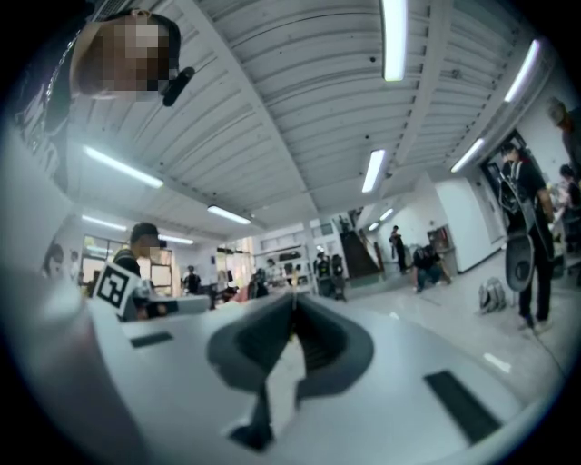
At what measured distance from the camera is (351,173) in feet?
8.960

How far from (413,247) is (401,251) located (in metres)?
0.434

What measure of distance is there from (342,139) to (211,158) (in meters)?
2.016

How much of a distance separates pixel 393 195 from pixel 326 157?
2.828m

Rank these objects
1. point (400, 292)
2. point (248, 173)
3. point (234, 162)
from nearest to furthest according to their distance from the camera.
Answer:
point (234, 162) → point (248, 173) → point (400, 292)

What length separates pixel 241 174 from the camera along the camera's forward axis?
2.245 m

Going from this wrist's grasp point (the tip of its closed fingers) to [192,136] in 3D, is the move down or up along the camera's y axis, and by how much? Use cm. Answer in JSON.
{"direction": "up", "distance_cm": 123.9}

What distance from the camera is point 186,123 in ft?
3.598

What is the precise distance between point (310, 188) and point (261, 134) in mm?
1609

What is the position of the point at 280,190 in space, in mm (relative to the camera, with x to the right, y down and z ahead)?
(-299, -885, 2975)

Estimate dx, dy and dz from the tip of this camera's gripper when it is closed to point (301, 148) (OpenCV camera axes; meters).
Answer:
(0.138, -1.313, 1.820)

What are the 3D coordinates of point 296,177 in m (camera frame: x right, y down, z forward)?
(0.054, -0.924, 2.319)

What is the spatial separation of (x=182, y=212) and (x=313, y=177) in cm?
328.7

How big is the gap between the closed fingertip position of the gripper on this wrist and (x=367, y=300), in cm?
400.3

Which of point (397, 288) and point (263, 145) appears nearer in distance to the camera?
point (263, 145)

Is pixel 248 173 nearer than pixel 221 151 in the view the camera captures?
No

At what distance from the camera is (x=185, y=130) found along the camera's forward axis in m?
1.176

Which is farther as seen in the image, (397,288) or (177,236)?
(177,236)

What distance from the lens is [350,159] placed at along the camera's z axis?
2.278 metres

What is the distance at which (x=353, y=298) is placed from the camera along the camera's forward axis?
356.9 centimetres

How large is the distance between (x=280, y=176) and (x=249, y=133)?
1.088m

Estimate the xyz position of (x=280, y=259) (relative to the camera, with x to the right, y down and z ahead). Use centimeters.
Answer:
(-38.2, 91.3, 411.4)

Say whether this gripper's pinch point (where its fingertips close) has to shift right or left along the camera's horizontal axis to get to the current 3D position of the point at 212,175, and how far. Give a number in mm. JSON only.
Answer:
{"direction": "left", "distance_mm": 1390}

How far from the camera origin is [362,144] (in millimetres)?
1945

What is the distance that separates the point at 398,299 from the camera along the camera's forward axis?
2469 mm

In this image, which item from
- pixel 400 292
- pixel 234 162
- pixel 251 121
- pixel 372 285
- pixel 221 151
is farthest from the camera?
pixel 372 285

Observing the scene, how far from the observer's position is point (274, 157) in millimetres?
2023
